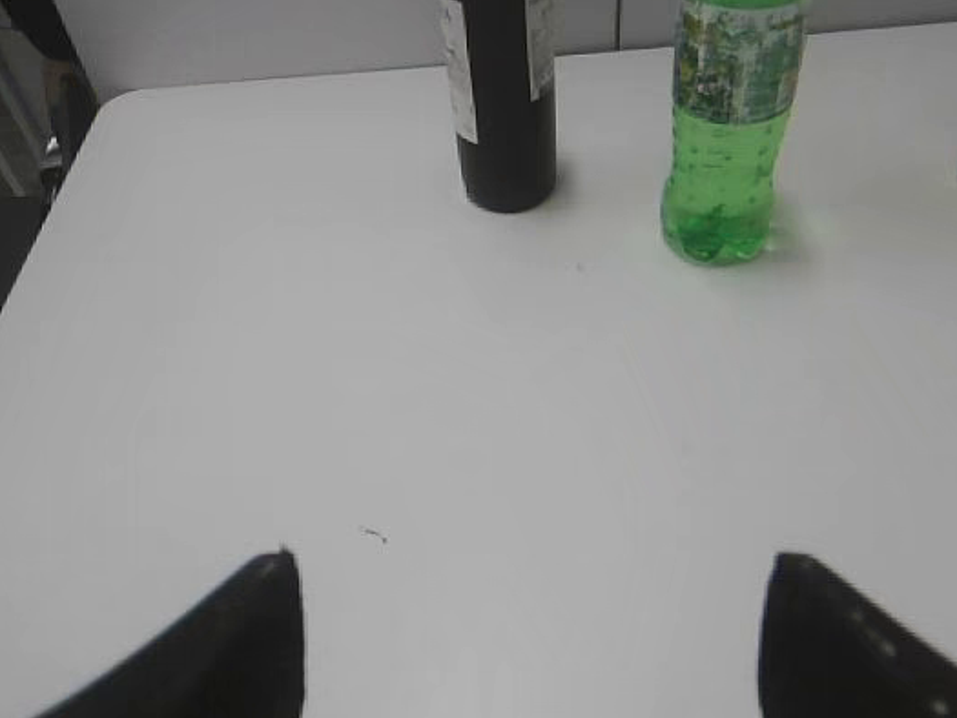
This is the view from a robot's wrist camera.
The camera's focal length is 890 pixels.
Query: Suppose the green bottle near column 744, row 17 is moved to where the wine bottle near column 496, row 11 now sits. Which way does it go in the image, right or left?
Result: left
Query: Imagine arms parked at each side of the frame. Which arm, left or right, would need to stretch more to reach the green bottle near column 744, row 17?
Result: left
